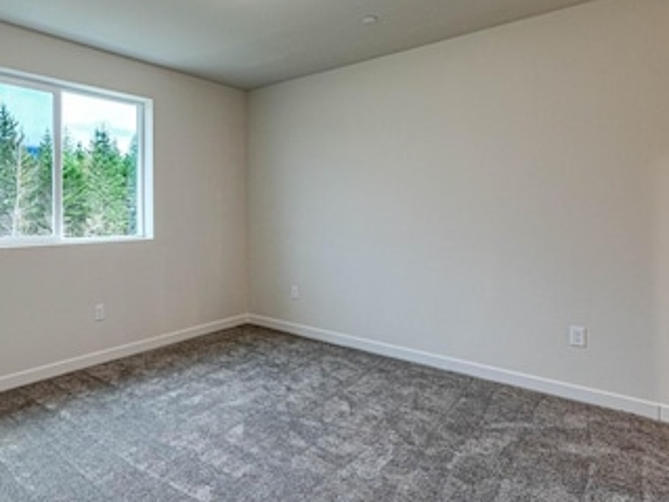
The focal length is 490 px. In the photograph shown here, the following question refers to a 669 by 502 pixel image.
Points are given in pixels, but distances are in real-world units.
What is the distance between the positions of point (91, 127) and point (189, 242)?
1333mm

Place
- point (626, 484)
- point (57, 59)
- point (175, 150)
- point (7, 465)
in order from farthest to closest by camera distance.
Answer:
1. point (175, 150)
2. point (57, 59)
3. point (626, 484)
4. point (7, 465)

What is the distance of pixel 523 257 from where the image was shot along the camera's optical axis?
11.8 feet

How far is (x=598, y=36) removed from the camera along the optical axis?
3252 mm

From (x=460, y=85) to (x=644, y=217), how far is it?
4.49 feet

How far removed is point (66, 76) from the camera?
3074 millimetres

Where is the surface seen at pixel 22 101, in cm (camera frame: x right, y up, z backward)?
(-216, 103, -290)

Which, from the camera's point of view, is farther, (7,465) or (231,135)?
(231,135)

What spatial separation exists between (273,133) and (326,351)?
2.07 m

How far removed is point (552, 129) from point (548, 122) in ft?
0.16

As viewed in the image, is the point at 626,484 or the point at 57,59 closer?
the point at 626,484

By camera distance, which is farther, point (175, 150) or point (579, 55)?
point (175, 150)

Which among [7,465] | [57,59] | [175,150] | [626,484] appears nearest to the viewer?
[7,465]

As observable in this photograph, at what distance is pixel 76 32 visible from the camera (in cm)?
294

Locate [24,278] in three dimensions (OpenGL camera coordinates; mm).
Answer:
(-2105, -189, -2913)

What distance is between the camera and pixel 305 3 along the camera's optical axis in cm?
285

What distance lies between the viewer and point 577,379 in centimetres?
346

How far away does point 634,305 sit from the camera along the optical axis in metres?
3.28

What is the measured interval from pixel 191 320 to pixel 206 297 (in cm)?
26

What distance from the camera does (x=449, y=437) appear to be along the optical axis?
9.05ft

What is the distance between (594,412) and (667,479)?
0.72 metres

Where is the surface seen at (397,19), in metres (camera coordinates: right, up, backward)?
(0.35, 1.50, -3.24)

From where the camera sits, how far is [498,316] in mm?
3684
